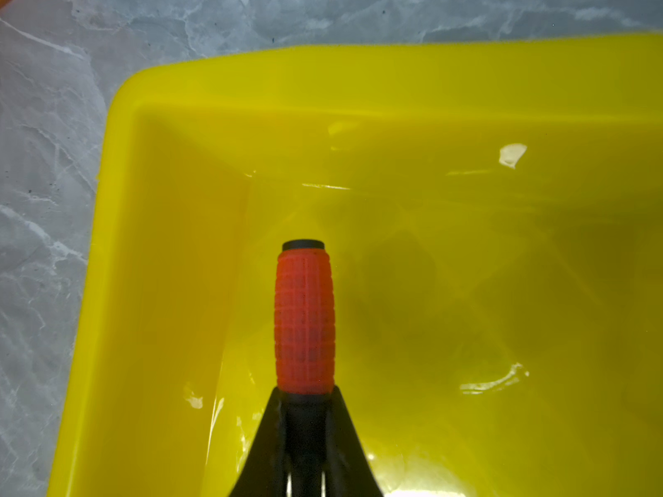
> Find the grey marbled desk and give the pixel.
<4, 215>
> Determine whether the spot at <527, 159> or the spot at <30, 207> is closer to the camera.
Of the spot at <527, 159> and the spot at <30, 207>, the lower depth value goes to the spot at <527, 159>.
